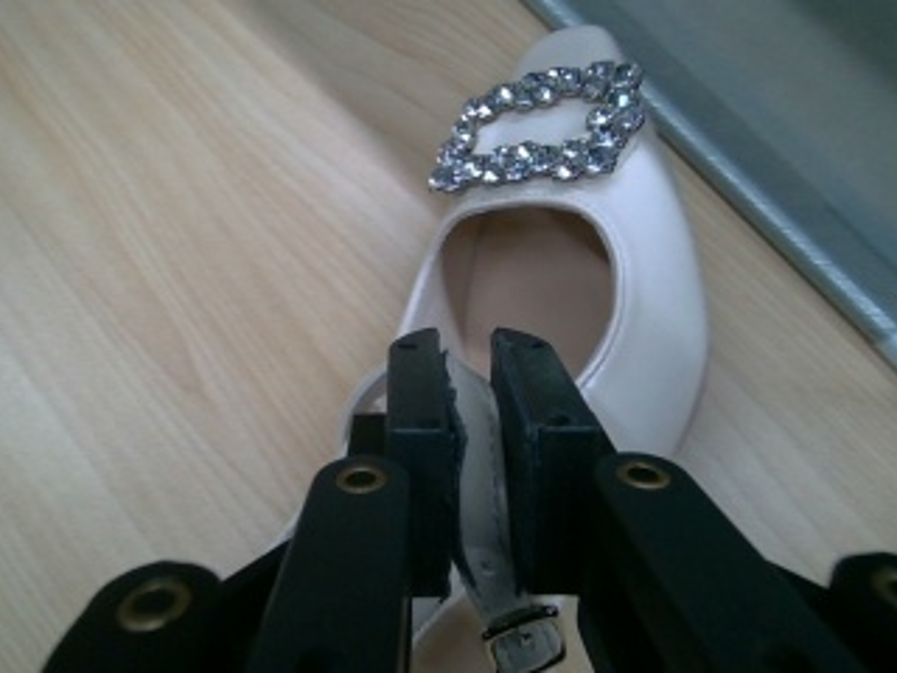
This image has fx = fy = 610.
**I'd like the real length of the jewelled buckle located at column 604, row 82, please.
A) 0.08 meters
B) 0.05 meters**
B

